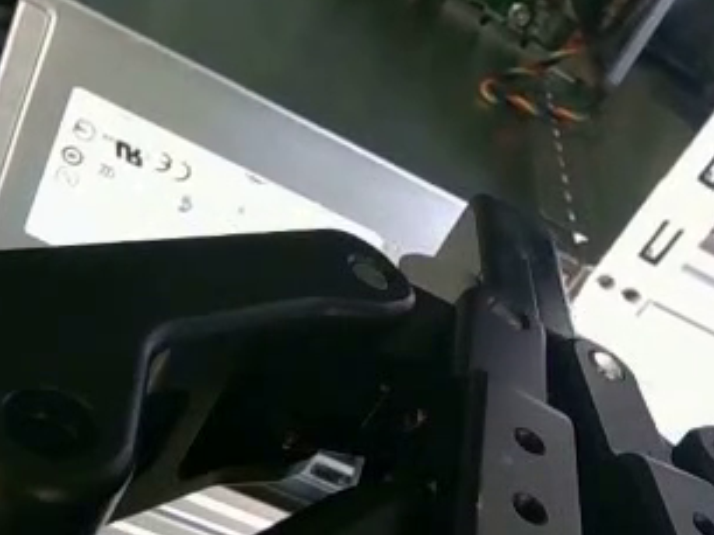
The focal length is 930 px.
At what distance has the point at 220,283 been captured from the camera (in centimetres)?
9.6

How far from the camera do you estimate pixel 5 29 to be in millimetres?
372

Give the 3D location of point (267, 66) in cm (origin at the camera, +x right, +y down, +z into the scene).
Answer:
(-2.1, -4.8, 22.6)

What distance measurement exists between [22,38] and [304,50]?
2.71 inches

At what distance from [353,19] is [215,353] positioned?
21.1cm

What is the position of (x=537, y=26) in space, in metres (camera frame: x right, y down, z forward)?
(0.067, -0.089, 0.337)

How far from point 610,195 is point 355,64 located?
0.08 m

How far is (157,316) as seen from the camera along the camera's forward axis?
0.290 feet

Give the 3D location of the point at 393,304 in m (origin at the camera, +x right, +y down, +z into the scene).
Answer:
(0.004, 0.004, 0.109)

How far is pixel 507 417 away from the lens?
0.09 meters

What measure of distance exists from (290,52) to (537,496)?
0.18m

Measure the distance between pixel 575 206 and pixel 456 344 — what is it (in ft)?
0.49

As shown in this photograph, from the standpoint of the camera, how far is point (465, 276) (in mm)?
129

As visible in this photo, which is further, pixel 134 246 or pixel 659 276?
pixel 659 276

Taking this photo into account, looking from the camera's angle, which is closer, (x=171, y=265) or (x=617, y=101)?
(x=171, y=265)

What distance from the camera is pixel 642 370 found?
42.5cm

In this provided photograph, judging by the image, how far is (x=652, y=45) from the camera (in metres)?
0.20

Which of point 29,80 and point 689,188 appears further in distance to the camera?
point 29,80

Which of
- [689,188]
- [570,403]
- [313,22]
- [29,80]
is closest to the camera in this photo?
[570,403]

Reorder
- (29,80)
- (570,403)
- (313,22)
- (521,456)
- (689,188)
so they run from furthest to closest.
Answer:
(313,22) > (29,80) > (689,188) > (570,403) > (521,456)

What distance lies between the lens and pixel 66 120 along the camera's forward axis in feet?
0.72

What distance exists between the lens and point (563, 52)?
11.86 inches

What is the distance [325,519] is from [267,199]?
0.15m
